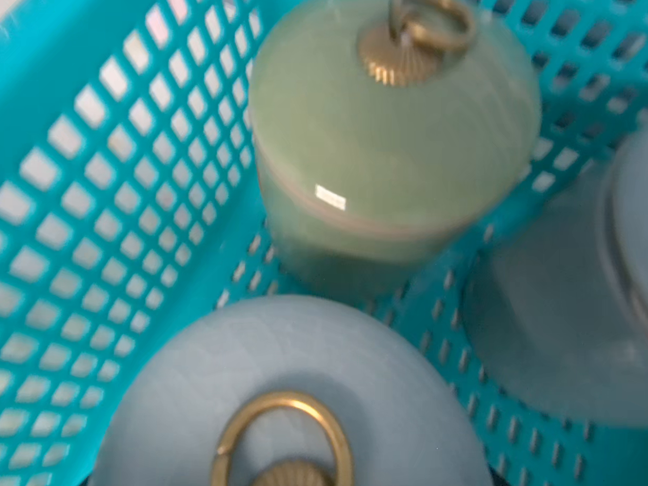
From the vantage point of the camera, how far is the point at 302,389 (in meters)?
0.065

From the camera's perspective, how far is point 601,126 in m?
0.160

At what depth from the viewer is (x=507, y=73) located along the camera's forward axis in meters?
0.101

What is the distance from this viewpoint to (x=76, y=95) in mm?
85

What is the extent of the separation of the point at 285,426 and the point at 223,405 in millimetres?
12

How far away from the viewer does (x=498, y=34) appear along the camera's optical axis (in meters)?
0.107

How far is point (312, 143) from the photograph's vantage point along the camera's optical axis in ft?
0.290

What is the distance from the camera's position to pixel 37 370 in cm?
10.1

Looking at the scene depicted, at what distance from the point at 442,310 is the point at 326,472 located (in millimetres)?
128

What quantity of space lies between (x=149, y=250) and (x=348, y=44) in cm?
10.0

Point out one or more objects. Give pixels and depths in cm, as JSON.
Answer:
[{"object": "pale blue-grey tea canister", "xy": [288, 393], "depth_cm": 6.1}, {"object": "green tea canister", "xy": [391, 137], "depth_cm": 9.0}]

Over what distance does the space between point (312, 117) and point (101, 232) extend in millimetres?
79

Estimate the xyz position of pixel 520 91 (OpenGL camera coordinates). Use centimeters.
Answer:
(5.0, 3.6, -10.1)

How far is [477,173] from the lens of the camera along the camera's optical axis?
0.092 m

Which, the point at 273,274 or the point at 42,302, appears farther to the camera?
the point at 273,274

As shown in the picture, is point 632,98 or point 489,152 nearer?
point 489,152

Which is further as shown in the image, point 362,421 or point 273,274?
point 273,274

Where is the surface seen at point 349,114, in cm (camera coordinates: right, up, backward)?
(0.6, 2.9, -9.0)
